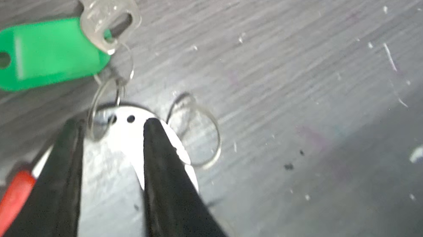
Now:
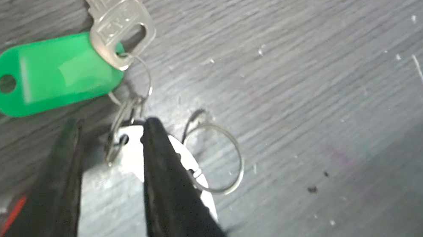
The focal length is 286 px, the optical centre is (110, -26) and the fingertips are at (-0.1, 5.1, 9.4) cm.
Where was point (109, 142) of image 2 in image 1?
[94, 116]
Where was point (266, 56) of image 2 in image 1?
[246, 43]
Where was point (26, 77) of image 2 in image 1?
[19, 55]
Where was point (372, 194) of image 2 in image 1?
[345, 172]
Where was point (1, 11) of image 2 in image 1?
[0, 1]
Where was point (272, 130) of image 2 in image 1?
[251, 112]
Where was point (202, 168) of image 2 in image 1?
[185, 146]
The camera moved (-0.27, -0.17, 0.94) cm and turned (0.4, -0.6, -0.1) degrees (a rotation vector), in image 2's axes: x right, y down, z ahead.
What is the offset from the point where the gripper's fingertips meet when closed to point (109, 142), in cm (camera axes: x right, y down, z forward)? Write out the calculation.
In image 1: (94, 116)
Lens distortion: small, but non-square pixels can throw off triangulation
Estimated depth ≈ 10.9 cm
Right of the camera ≈ -0.1 cm
Down from the camera ≈ 6.0 cm
From the fingertips = (right, down, depth) − fingertips = (-0.1, 6.0, 10.9) − (-0.1, 5.1, 9.4) = (0.0, 0.9, 1.5) cm
Between the fingers? maybe
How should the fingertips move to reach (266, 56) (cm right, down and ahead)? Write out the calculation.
In image 1: (246, 43)
Lens distortion: small
Without the rotation = (246, 43) rotated by (-0.4, 0.6, 0.1) degrees = (250, 46)
Parallax in x = 250 − 266 = -16 px
Pixels from centre = 250 − 110 = 140 px
Depth = (focal length × move right − pixels from centre × move ahead) ÷ parallax = (286 × (-0.27) − 140 × 0.94) ÷ (-16) = (-77.22 − 131.6) ÷ (-16) = -208.82 ÷ (-16) = 13.1 cm
Right of the camera ≈ 7.1 cm
Down from the camera ≈ 3.5 cm
From the fingertips = (right, down, depth) − fingertips = (7.1, 3.5, 13.1) − (-0.1, 5.1, 9.4) = (7.2, -1.6, 3.7) cm
Between the fingers? no
